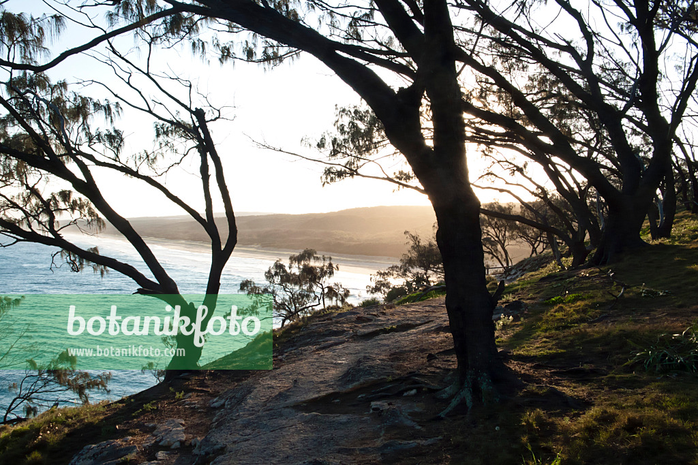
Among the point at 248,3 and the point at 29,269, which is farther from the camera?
the point at 29,269

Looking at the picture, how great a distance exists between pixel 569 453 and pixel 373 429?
156 cm

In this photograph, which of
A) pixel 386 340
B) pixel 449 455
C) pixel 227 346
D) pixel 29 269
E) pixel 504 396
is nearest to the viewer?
pixel 449 455

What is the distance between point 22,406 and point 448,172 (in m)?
19.2

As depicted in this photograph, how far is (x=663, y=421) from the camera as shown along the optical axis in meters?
3.00

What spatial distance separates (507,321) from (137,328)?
29.5 metres

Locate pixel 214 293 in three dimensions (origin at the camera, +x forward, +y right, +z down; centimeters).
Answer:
(839, -237, 107)

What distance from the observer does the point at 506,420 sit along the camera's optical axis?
11.6 feet

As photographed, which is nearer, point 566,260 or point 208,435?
point 208,435

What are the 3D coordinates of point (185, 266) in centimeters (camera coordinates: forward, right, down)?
(5256, -1798, 375)

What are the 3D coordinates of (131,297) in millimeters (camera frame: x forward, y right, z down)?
(36219, -16525, 4965)

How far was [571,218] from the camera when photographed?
82.1 feet

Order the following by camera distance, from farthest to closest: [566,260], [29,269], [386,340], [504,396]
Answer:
[29,269] → [566,260] → [386,340] → [504,396]

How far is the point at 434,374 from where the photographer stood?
16.0ft

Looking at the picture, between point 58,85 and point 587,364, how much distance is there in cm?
991

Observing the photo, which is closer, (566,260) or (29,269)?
(566,260)

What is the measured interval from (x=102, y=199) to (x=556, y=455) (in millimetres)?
7303

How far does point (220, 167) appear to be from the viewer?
871 cm

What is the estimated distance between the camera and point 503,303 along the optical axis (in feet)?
26.6

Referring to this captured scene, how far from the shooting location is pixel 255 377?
23.0 feet

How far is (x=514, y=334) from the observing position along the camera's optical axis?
6.09m

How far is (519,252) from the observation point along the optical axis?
5878cm

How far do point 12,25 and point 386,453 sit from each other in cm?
853
